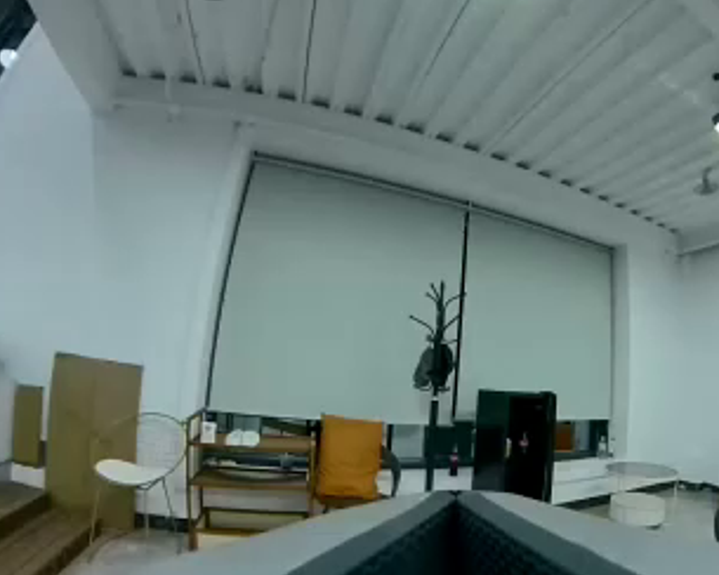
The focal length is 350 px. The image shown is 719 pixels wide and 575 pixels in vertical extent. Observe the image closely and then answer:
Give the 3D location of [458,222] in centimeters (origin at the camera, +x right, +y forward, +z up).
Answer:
(82.0, 292.4, 56.4)

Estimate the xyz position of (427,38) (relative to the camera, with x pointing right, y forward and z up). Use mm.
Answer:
(326, 1856, 1462)

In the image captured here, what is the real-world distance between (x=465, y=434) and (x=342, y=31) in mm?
2892

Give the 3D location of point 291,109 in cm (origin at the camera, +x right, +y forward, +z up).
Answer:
(-52.9, 252.8, 127.9)

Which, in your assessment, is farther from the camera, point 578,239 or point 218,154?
point 578,239

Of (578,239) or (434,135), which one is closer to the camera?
(434,135)

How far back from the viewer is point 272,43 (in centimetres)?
206.5

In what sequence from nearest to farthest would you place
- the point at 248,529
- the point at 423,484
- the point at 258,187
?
the point at 248,529 < the point at 423,484 < the point at 258,187

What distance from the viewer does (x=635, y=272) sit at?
9.613ft

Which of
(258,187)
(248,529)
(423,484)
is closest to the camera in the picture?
(248,529)

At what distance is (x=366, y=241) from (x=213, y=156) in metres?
1.254

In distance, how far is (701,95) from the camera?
145.1cm

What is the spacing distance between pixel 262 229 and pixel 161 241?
2.259ft

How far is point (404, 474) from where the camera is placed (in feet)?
7.884

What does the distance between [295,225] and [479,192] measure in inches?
58.51

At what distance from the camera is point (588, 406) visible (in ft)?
9.009

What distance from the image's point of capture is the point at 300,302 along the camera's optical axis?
8.403 ft

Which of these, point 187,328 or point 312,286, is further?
point 312,286

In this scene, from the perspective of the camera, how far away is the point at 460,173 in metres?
2.663

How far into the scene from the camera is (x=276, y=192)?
8.897ft

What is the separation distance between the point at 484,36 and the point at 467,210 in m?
1.475

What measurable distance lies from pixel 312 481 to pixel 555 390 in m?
2.196

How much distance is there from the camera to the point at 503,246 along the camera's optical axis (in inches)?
116.10
